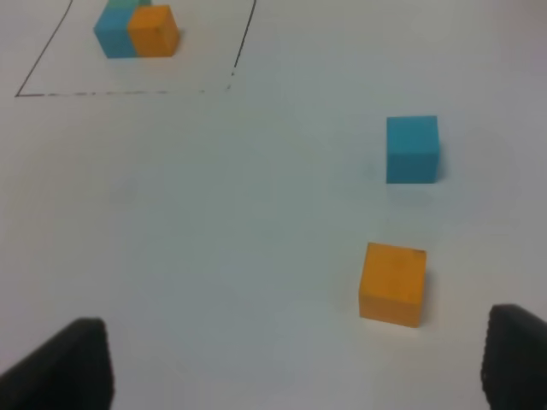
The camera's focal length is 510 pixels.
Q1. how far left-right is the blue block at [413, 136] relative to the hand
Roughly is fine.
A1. right 11 cm

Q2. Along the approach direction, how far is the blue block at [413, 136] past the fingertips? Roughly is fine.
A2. 31 cm

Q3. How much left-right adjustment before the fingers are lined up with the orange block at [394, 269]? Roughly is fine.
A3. right 8 cm

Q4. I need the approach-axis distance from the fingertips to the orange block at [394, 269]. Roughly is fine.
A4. 21 cm

